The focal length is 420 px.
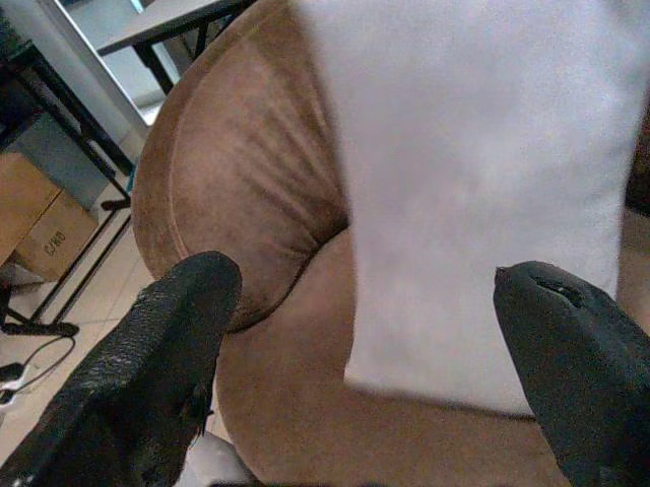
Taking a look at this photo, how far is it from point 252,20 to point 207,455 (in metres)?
0.61

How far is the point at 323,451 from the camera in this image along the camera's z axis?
1.501ft

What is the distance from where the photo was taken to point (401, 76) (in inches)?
11.79

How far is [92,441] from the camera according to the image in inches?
2.17

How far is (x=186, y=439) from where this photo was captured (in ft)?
0.24

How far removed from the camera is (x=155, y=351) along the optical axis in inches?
2.46

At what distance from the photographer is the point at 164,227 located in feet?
1.74

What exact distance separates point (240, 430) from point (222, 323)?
0.51m

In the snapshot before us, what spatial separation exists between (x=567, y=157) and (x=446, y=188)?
0.08 meters

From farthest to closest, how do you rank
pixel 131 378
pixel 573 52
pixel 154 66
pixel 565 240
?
pixel 154 66 → pixel 565 240 → pixel 573 52 → pixel 131 378

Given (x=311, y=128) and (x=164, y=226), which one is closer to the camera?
(x=164, y=226)

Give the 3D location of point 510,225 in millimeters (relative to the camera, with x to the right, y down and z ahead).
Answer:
(137, -13, 308)

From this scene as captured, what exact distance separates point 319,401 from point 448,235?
0.913 feet

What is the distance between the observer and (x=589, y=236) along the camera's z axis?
307mm

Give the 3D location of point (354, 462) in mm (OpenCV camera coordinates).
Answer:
(29, 233, 437)

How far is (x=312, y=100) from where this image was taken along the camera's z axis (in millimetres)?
599

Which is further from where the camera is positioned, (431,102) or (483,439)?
(483,439)

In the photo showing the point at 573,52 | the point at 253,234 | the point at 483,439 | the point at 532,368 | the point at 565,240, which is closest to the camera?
the point at 532,368

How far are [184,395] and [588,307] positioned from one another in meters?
0.07

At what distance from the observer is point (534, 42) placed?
26.4cm

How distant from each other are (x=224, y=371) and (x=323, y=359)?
0.17 metres

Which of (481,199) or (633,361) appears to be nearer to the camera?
(633,361)

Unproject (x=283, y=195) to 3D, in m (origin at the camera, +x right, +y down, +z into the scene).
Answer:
(-0.066, -0.072, 0.617)
